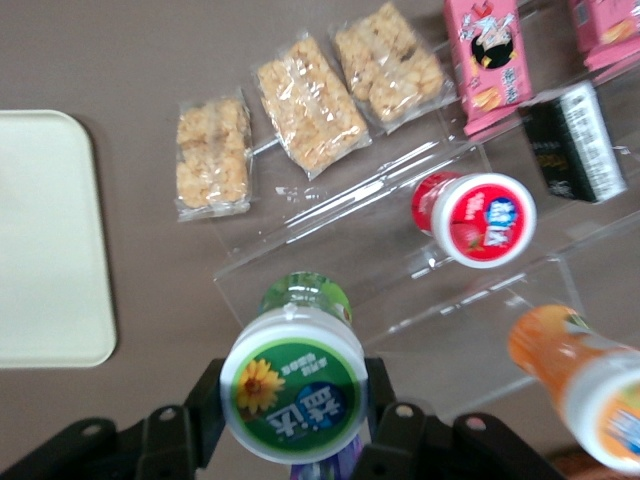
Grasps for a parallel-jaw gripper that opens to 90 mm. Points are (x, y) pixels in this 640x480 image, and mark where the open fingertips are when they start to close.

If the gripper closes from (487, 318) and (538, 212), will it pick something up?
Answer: No

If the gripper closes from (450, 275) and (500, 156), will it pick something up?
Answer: Yes

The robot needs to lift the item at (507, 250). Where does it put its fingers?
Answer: [[445, 269], [493, 158]]

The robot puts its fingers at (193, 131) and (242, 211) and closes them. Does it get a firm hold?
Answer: No

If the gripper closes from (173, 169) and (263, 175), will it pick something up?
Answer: Yes

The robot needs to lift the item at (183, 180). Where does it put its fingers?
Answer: [[171, 159], [264, 150]]

